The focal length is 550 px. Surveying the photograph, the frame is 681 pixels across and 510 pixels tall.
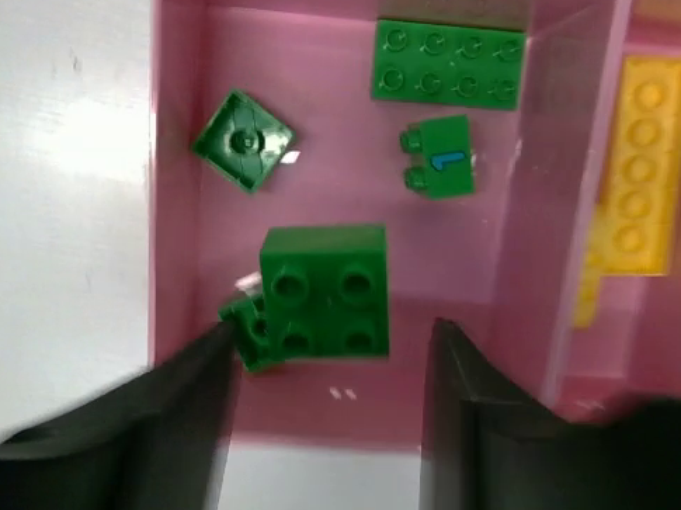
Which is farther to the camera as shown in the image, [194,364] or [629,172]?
[629,172]

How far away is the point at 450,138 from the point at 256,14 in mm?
99

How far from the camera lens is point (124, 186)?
25.2 centimetres

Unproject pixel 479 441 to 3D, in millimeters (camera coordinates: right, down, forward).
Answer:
(19, 25, 74)

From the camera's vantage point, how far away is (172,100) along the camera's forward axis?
0.196 metres

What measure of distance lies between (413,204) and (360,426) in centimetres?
10.3

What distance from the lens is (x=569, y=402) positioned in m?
0.247

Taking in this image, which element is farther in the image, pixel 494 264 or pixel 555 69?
pixel 494 264

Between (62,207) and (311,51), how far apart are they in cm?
13.4

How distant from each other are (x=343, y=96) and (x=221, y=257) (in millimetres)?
92

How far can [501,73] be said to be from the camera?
0.236 metres

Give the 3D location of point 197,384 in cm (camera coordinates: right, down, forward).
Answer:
(-3.1, 2.8, 11.8)

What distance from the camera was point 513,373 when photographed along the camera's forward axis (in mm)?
234

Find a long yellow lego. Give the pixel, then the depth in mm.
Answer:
[646,166], 247 mm

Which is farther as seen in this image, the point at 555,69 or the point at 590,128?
the point at 555,69

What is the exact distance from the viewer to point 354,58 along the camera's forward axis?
0.244 metres

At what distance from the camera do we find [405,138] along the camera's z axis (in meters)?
0.235

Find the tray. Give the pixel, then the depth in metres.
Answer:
(170, 215), 0.204 metres

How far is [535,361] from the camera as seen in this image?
0.213m
